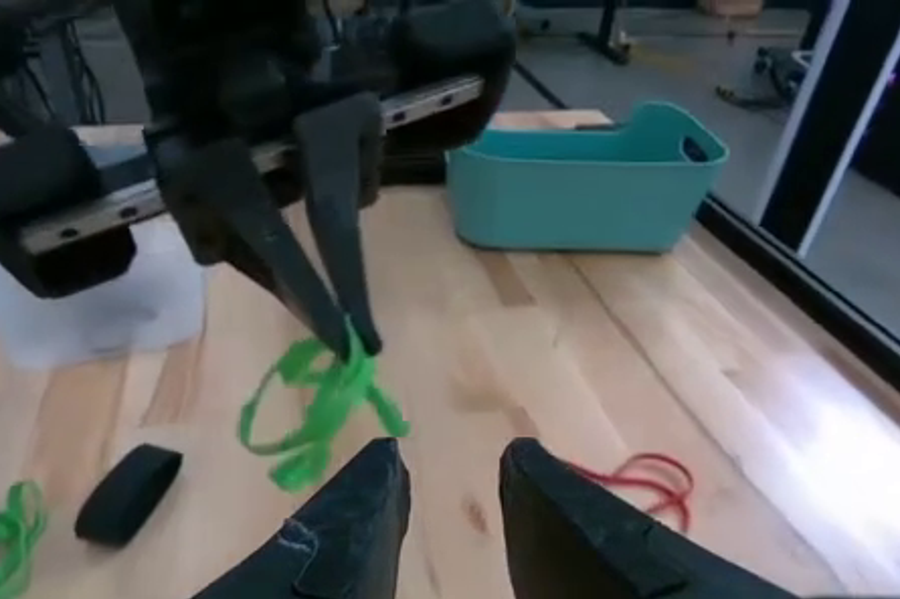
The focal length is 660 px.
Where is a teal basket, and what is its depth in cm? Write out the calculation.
Pixel: (567, 189)
Endpoints: (447, 178), (714, 178)
Size in pixels = 714 − 447 = 267 px
True size ≈ 18.8 cm
Depth = focal length × true size ÷ size in pixels = 660 × 18.8 ÷ 267 = 46.5 cm
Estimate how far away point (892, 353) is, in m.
0.393
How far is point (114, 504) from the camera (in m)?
0.283
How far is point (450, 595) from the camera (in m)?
0.275
